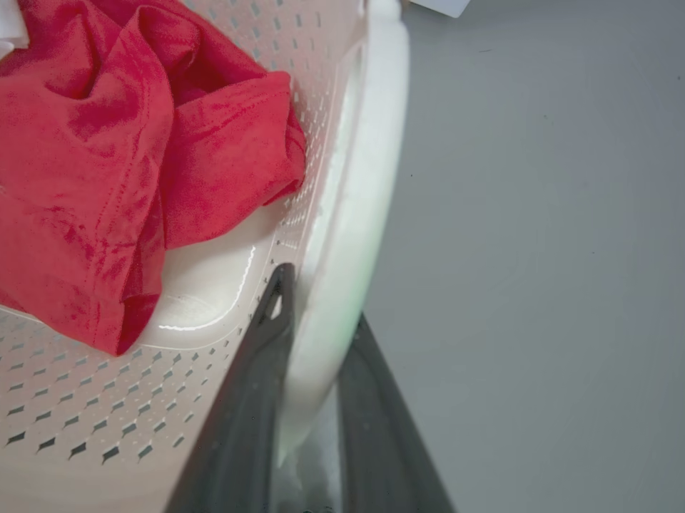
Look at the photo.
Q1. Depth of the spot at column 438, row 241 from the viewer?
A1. 478 mm.

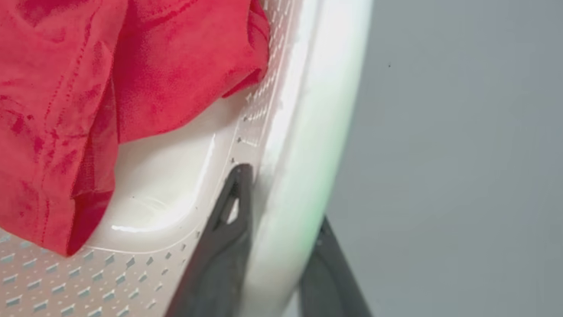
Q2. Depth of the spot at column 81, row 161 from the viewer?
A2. 192 mm.

